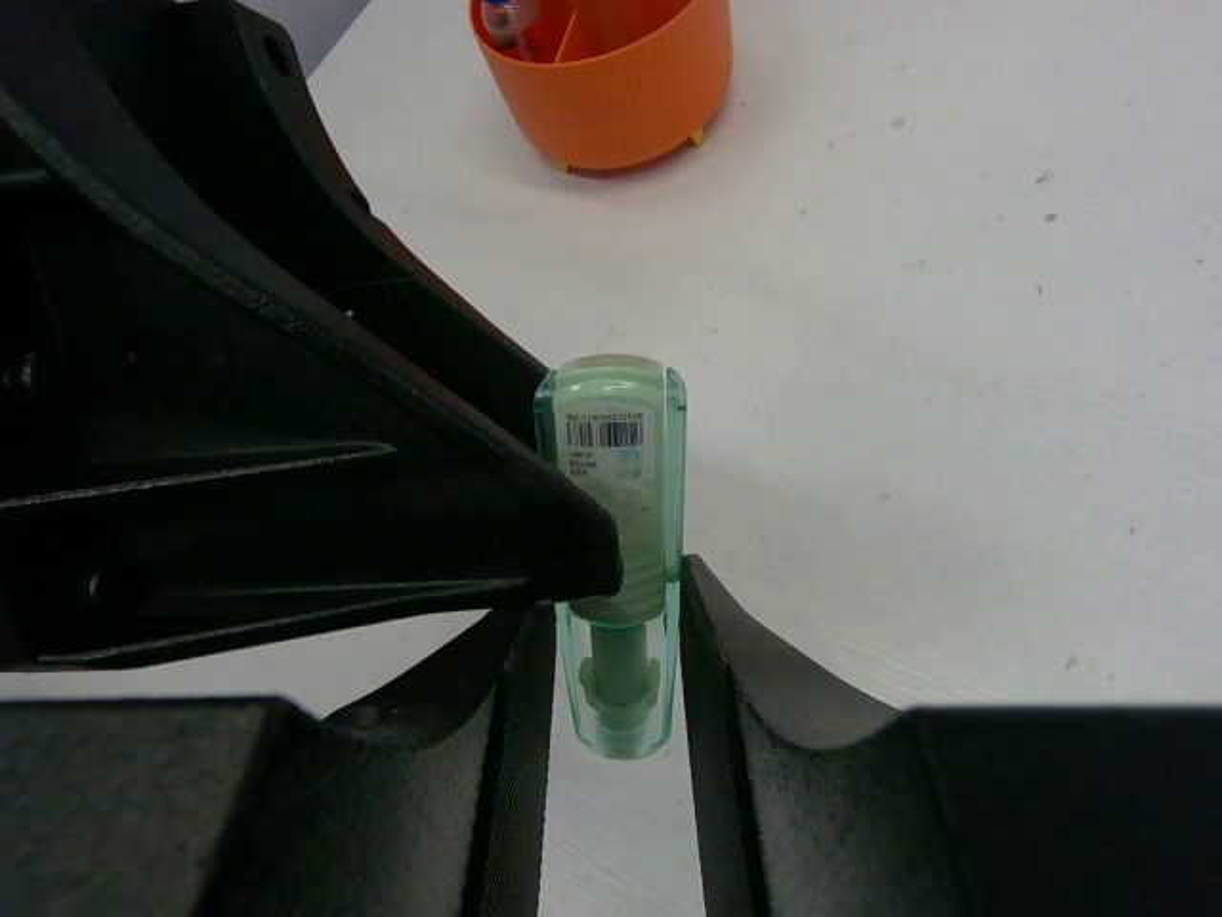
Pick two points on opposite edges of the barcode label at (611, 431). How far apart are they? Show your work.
Physical span: about 1.3 cm
Opposite edges: (566, 434), (642, 430)
Span in the image = sqrt((642 - 566)^2 + (434 - 430)^2) = 76 px
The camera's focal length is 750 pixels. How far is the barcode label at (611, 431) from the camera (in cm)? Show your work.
Depth = focal length * physical span / span in the image = 750 * 1.3 / 76 = 12.8 cm
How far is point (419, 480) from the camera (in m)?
0.110
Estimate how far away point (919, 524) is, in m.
0.341
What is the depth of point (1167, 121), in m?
0.397
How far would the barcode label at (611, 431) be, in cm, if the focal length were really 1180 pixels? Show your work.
Depth = focal length * physical span / span in the image = 1180 * 1.3 / 76 = 20.2 cm
